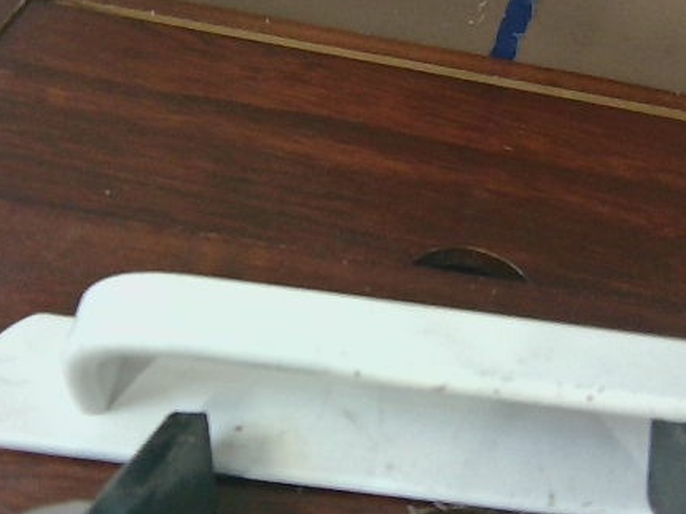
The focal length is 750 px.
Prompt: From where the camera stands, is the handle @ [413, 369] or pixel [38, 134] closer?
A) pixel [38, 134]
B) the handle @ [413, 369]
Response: B

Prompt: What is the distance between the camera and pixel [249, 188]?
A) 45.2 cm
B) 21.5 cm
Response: B

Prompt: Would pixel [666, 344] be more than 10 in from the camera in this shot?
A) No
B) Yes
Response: A

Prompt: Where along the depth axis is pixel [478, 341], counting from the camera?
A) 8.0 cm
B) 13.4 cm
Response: B

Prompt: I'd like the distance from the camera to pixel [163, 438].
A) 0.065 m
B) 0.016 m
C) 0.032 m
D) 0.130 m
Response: D

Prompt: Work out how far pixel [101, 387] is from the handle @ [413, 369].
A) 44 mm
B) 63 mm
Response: B

